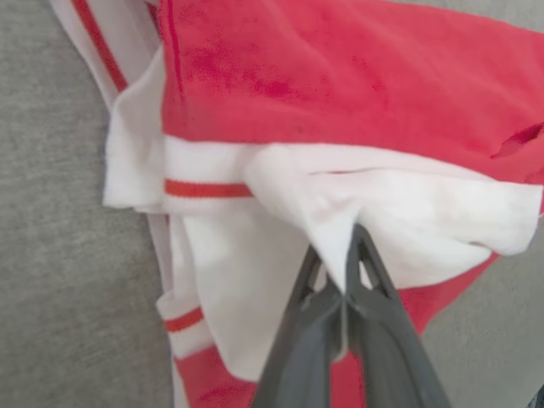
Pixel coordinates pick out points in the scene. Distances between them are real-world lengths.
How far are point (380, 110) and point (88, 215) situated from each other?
4.38 inches

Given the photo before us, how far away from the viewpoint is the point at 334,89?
0.152 metres

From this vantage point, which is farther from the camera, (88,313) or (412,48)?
(412,48)

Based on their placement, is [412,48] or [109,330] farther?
[412,48]

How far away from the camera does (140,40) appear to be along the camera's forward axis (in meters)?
0.131

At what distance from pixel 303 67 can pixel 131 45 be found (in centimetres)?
5.4

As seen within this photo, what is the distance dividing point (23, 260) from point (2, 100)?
42 mm

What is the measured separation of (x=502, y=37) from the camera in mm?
236

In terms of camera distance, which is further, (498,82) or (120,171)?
(498,82)

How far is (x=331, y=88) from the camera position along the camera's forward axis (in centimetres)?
15.1

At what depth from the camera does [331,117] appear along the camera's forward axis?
15.1 centimetres

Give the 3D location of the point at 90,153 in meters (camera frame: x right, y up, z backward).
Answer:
(-0.050, 0.015, -0.125)

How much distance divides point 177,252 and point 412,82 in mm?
123

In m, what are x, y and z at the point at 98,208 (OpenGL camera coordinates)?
(-0.047, -0.001, -0.124)

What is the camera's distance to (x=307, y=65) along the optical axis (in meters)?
0.144

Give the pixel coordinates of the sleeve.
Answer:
[412, 211]

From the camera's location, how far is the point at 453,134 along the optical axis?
0.190 metres

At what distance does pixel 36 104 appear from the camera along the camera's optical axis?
0.122 metres
